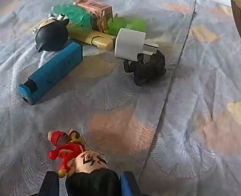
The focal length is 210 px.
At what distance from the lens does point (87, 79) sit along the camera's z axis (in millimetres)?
212

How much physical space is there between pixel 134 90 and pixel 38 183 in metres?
0.118

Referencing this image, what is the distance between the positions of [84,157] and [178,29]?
0.765 feet

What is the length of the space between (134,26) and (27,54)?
0.448 ft

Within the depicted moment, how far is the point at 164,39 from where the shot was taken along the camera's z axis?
0.871 ft

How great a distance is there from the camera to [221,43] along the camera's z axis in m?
0.269

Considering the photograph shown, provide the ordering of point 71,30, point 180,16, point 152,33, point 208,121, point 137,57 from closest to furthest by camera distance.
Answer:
point 208,121 < point 137,57 < point 71,30 < point 152,33 < point 180,16

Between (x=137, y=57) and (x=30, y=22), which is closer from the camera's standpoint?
(x=137, y=57)

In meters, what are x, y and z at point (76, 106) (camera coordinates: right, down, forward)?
(-0.039, 0.008, 0.187)

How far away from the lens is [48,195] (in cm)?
8.9

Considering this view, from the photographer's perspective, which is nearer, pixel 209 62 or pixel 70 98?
pixel 70 98

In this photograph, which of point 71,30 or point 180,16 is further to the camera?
point 180,16

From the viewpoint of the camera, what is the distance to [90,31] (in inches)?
10.01

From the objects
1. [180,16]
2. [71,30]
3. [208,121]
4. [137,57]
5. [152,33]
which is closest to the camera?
[208,121]

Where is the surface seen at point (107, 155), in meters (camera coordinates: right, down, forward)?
(-0.009, 0.042, 0.154)

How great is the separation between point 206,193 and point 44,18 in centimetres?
32.9

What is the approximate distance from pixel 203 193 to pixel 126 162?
0.061 metres

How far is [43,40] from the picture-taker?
228 mm

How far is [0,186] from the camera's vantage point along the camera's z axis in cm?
13.1

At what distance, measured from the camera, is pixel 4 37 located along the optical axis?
0.944 ft

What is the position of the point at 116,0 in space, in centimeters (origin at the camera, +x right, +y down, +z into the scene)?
(-0.2, -17.4, 35.8)

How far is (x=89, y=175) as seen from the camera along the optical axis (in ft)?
0.366

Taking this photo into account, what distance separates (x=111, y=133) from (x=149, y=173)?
0.144 ft
